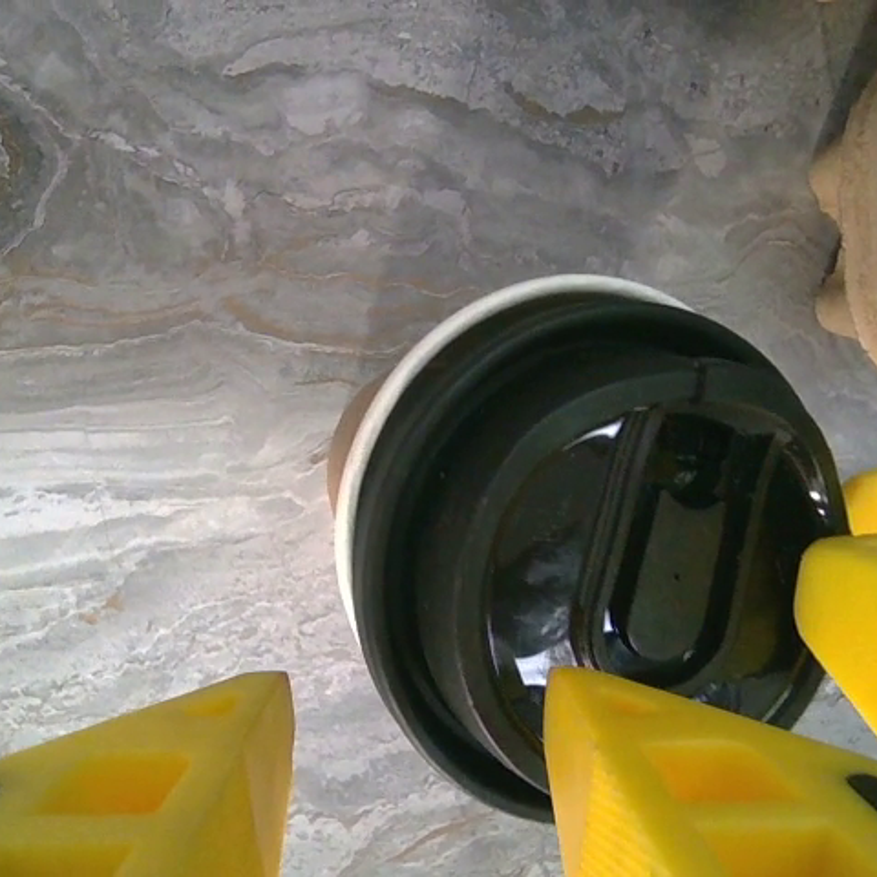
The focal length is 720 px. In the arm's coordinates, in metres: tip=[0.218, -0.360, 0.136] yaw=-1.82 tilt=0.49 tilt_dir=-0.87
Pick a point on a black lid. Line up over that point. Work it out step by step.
Black lid: at (543, 550)
Spot straight below the gripper: (386, 670)
Error right in the picture ≈ 0.021 m
Error up in the picture ≈ 0.018 m
Picture right, in the arm's axes = (cos(yaw), sin(yaw)) = (cos(-1.82), sin(-1.82)) = (-0.247, -0.969)
Picture up, in the arm's axes = (-sin(yaw), cos(yaw)) = (0.969, -0.247)
Move = error right × picture right + error up × picture up = 0.021 × (-0.247, -0.969) + 0.018 × (0.969, -0.247) = (0.012, -0.025) m
Goal = tip + move = (0.218, -0.360) + (0.012, -0.025) = (0.230, -0.385) m
Distance to move = √(0.012² + (-0.025)²) = 0.028 m
Lined up to begin with (within 0.02 m)? 0.028 ≥ 0.02, so no
